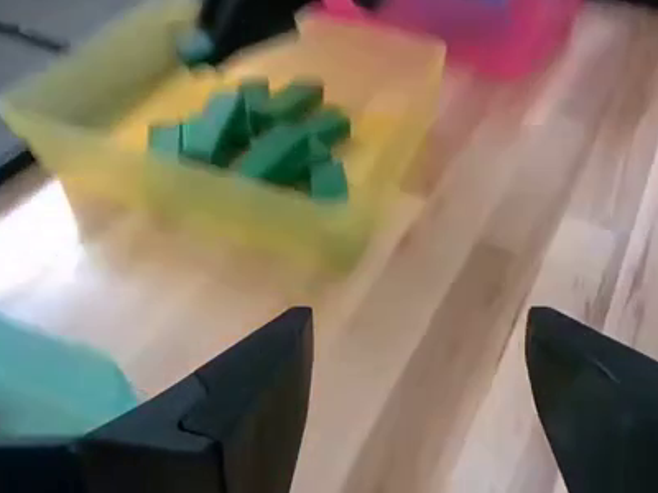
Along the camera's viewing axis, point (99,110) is 17 inches out.
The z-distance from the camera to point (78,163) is 14 inches.
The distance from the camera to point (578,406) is 3 inches.
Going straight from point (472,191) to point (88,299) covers 10 inches.
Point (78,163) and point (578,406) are 14 inches apart.
